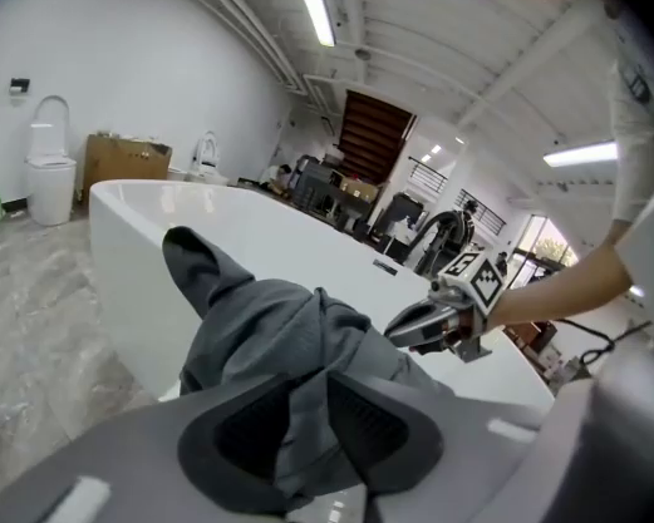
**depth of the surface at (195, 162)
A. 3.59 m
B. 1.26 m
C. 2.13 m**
C

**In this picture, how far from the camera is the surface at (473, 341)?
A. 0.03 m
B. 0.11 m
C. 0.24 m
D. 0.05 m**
C

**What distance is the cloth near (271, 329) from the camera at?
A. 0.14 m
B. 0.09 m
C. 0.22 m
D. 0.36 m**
A

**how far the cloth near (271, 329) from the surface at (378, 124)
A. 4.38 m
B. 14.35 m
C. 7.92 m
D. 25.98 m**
A

